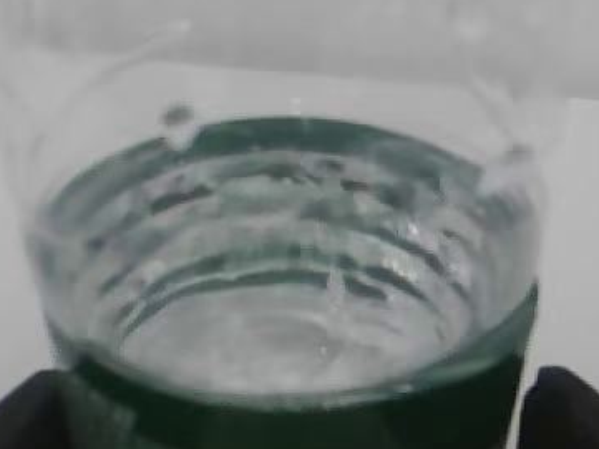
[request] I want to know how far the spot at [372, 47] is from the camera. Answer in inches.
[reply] The spot at [372, 47] has a depth from the camera of 13.5 inches.
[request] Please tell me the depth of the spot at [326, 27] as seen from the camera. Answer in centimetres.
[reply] Measured from the camera, the spot at [326, 27] is 34.4 centimetres away.
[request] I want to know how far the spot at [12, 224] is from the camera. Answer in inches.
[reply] The spot at [12, 224] lies at roughly 9.7 inches from the camera.
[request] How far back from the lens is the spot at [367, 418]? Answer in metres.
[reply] The spot at [367, 418] appears at a camera distance of 0.080 metres.
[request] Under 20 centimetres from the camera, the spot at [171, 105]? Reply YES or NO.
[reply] NO
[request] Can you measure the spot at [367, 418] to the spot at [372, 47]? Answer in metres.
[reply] Measured point to point, the spot at [367, 418] and the spot at [372, 47] are 0.280 metres apart.
